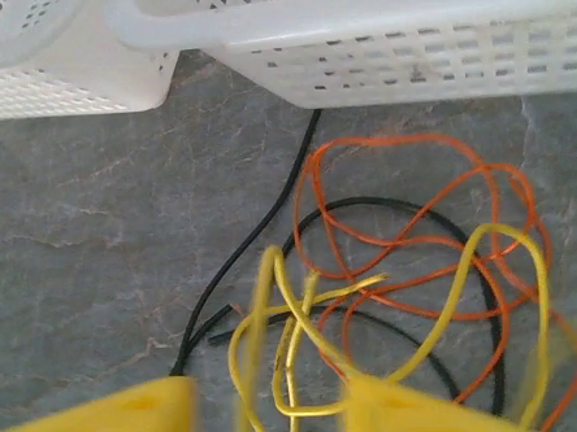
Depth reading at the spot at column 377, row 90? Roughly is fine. around 21 cm
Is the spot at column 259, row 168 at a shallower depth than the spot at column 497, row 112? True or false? false
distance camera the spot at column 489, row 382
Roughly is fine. around 19 cm
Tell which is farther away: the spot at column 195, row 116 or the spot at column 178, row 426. the spot at column 195, row 116
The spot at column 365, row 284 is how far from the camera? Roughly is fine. around 22 cm
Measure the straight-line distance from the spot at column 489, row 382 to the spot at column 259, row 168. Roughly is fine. around 14 cm
